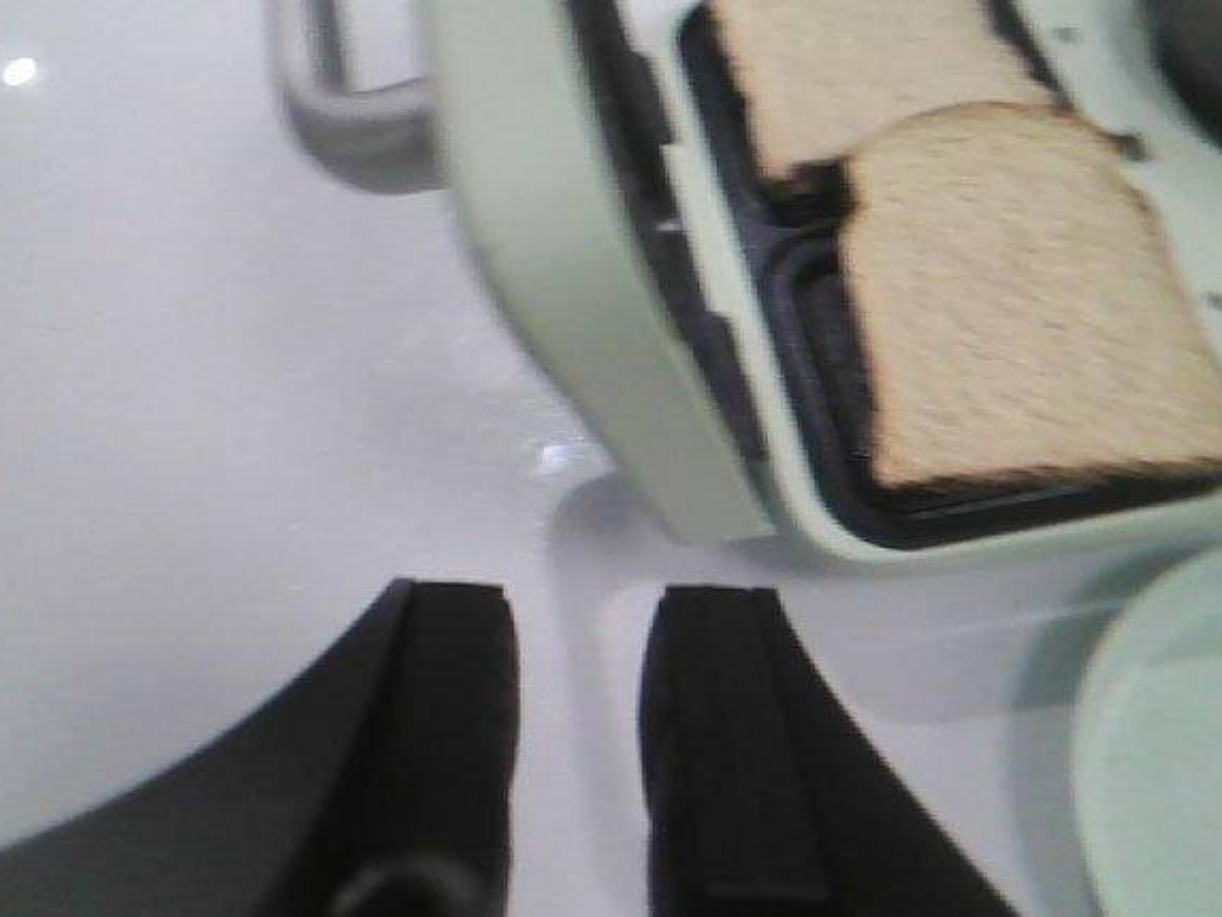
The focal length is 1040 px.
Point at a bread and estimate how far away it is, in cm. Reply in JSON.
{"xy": [1037, 348], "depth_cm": 33.0}
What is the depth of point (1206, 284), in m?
0.356
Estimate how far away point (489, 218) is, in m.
0.184
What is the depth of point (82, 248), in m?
0.520
